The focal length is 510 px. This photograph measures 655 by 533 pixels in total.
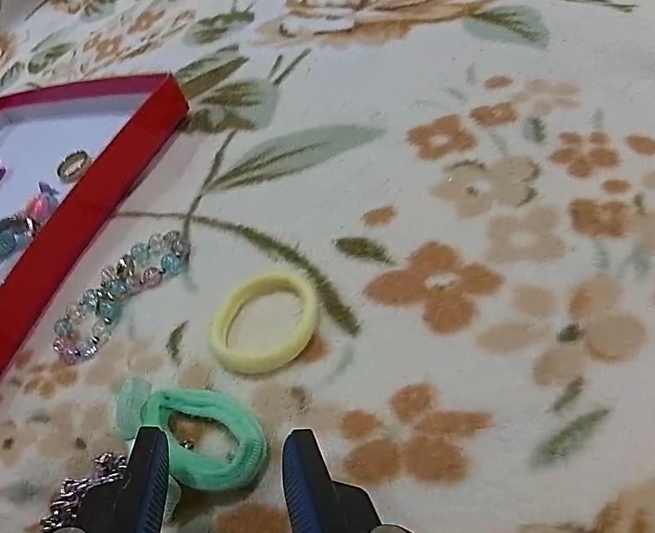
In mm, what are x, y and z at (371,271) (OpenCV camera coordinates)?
(15, 2, 173)

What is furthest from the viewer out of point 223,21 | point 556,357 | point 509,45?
point 223,21

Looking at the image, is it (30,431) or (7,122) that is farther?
(7,122)

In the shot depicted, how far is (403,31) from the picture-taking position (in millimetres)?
259

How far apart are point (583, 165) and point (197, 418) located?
0.534 ft

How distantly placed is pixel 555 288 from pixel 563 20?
0.166 metres

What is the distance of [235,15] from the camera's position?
0.344 m

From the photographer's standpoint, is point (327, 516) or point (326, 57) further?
point (326, 57)

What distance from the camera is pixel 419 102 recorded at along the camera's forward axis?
22.1 centimetres

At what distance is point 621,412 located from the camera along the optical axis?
0.115m

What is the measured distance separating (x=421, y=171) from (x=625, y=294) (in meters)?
0.092

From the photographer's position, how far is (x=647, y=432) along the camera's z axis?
0.108 meters

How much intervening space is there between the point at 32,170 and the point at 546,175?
1.001ft

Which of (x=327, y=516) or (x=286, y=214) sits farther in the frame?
(x=286, y=214)

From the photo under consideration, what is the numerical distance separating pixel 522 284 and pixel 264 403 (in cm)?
8.7

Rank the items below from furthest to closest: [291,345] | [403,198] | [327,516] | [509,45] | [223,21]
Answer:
[223,21], [509,45], [403,198], [291,345], [327,516]

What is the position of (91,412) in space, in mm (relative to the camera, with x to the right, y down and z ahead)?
(-84, 53, 165)

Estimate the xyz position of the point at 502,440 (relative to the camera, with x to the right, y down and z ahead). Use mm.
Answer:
(46, 42, 120)

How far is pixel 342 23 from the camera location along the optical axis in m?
0.284

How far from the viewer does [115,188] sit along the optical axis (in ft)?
0.805

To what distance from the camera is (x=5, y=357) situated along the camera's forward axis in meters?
0.195

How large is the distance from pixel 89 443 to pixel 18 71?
1.641 feet

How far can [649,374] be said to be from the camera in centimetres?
11.9
